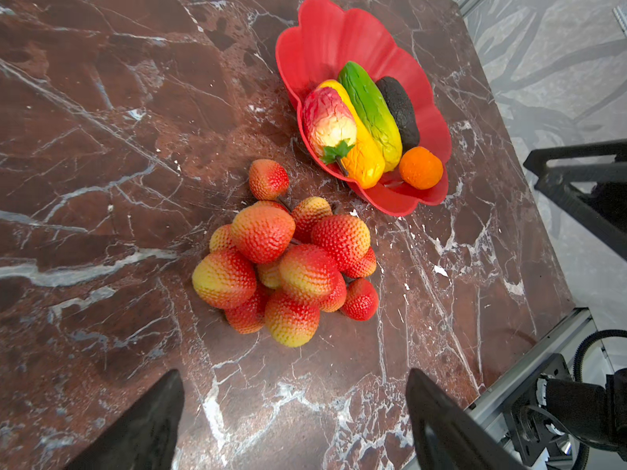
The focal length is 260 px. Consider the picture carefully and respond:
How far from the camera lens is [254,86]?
0.926 ft

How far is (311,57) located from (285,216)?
236mm

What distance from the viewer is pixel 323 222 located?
18.4 centimetres

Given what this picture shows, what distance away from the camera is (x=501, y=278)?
1.489ft

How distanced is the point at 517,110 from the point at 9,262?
891mm

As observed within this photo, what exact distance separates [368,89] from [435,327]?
27.8 centimetres

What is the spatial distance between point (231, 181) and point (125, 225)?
0.092m

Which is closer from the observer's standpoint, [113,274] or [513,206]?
[113,274]

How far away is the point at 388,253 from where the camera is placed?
32.8 centimetres

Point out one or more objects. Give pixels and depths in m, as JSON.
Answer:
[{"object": "marble", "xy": [41, 122], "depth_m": 0.174}]

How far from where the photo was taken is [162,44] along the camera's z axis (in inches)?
9.33

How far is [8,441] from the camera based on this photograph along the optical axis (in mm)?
133

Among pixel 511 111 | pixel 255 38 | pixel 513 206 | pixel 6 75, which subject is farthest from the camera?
pixel 511 111

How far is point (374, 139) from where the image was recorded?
31.1cm

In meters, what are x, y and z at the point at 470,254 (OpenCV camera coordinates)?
(0.237, 0.028, 0.423)

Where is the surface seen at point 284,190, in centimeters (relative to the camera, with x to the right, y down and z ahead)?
(-2.7, -3.7, 23.5)

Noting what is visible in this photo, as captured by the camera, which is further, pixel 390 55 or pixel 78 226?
pixel 390 55

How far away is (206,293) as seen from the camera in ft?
0.511
